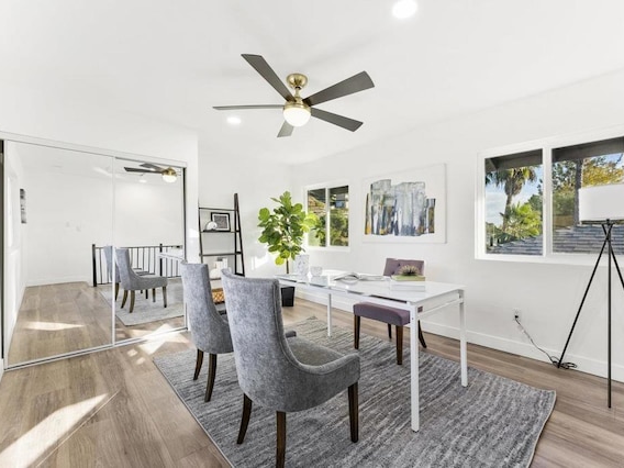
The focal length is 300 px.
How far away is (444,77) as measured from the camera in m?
2.49

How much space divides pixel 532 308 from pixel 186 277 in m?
3.12

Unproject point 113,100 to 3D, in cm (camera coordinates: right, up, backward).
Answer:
(-195, 132, -311)

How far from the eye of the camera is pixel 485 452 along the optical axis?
1641 millimetres

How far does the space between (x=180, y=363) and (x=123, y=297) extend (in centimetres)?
114

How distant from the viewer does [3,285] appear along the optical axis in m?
2.79

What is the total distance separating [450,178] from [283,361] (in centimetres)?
294

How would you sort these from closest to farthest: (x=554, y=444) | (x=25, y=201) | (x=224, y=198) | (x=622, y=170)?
(x=554, y=444) → (x=622, y=170) → (x=25, y=201) → (x=224, y=198)

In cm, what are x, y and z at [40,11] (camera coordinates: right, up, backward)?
(-161, 132, -190)

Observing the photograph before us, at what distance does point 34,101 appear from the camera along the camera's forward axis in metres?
2.92

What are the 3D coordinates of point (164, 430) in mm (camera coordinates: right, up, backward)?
(-909, -1213, -1932)

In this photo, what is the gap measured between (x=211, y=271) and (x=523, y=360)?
4239 mm

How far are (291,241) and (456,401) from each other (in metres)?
3.38

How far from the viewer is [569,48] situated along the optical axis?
81.2 inches

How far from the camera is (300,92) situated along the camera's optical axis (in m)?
2.85

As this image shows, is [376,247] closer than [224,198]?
Yes

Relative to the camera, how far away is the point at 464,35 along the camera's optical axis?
1.96m

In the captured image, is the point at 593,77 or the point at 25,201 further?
the point at 25,201

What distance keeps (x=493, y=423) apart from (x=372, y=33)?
2.63 m

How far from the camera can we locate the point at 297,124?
2429 millimetres

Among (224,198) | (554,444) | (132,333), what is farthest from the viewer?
(224,198)

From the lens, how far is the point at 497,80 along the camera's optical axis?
8.27 ft

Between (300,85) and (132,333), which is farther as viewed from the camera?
(132,333)
